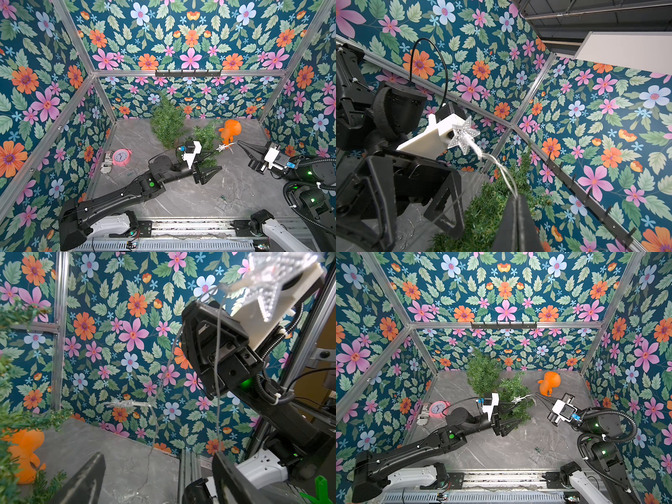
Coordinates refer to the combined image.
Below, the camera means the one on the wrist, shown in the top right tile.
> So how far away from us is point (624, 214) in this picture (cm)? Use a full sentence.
The distance between the lens and point (624, 214) is 47.2 cm.
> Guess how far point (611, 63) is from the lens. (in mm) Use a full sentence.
The camera is separated from point (611, 63) by 738 mm.
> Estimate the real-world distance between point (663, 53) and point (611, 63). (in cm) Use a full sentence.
The segment joining point (663, 53) and point (611, 63) has a length of 20.1 cm.
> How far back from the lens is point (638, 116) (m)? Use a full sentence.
Seen from the camera, point (638, 116) lies at a depth of 0.511 m.
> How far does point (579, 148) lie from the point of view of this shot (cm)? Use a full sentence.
The distance from the camera to point (579, 148) is 65.0 cm.
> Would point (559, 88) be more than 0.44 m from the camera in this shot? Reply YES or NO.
YES.
